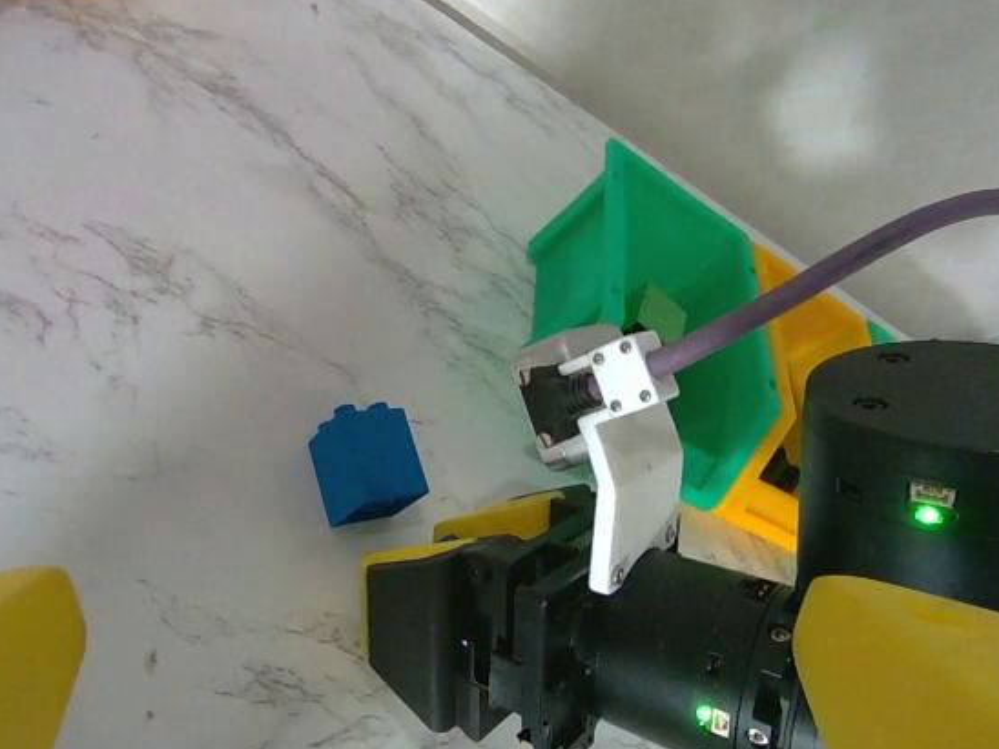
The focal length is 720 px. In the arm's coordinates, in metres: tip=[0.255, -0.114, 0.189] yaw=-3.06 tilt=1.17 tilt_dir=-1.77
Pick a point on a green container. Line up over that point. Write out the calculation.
Green container: pixel (642, 217)
Where the gripper would land: (126, 736)
Offset right in the image ≈ 0.221 m
Offset up in the image ≈ 0.300 m
Image right, in the arm's axes = (cos(yaw), sin(yaw)) = (cos(-3.06), sin(-3.06)) = (-0.997, -0.082)
Image up, in the arm's axes = (-sin(yaw), cos(yaw)) = (0.082, -0.997)
Move = offset right × image right + offset up × image up = 0.221 × (-0.997, -0.082) + 0.300 × (0.082, -0.997) = (-0.196, -0.317) m
Target = tip + move = (0.255, -0.114) + (-0.196, -0.317) = (0.059, -0.431) m
Length of the move = √((-0.196)² + (-0.317)²) = 0.373 m
Lined up to begin with (within 0.02 m)? 0.373 ≥ 0.02, so no
